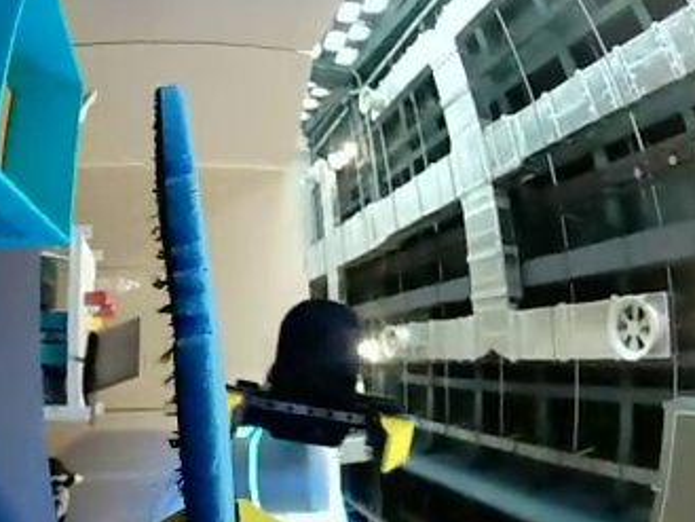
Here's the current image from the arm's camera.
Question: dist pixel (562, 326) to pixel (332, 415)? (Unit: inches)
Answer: 183.6 in

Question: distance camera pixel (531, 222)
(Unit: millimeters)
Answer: 5179 mm

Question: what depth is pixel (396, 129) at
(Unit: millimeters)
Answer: 6970 mm

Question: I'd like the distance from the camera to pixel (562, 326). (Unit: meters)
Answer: 4.324 m

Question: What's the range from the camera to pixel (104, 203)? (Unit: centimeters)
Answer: 234.8 cm

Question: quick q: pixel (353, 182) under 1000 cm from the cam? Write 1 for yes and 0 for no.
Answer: 1

